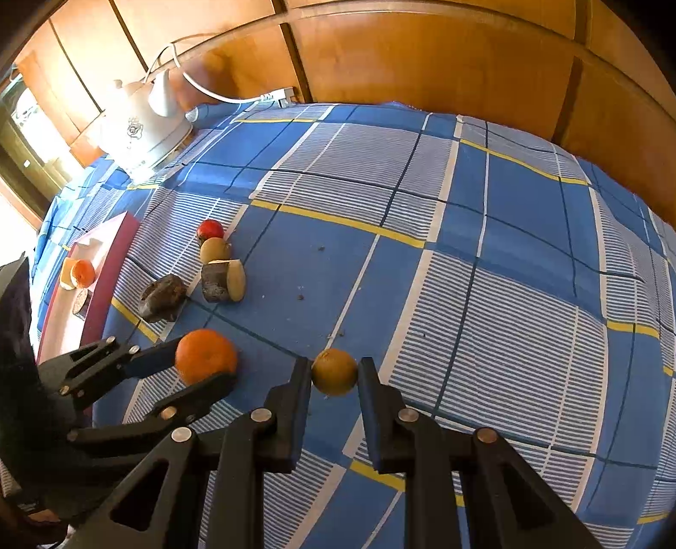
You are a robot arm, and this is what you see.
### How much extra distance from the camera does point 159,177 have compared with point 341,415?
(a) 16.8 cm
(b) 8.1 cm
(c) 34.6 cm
(a)

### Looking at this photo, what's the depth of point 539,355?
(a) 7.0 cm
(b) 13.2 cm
(b)

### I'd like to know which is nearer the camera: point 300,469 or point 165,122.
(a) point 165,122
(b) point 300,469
(b)

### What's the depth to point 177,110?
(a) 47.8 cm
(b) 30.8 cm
(b)

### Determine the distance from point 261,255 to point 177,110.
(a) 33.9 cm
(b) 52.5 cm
(a)

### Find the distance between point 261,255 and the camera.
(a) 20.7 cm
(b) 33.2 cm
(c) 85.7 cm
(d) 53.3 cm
(a)

